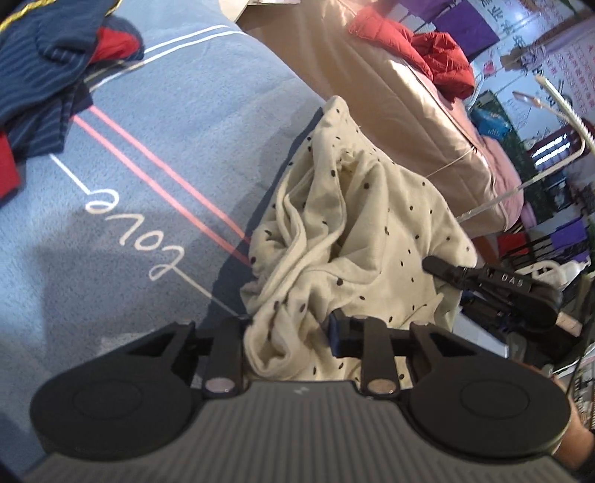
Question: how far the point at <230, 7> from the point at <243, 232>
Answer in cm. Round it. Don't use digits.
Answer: Seventy-six centimetres.

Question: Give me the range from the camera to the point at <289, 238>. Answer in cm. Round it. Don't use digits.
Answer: Fifteen centimetres.

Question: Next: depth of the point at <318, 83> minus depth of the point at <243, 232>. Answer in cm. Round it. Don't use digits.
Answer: Sixty-seven centimetres.

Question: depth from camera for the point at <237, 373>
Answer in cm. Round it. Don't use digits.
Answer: Seven centimetres.

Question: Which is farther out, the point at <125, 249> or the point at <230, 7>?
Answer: The point at <230, 7>.

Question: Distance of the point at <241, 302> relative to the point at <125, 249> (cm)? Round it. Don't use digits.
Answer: Seven centimetres.

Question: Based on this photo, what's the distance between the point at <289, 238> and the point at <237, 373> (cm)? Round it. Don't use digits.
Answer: Nine centimetres.

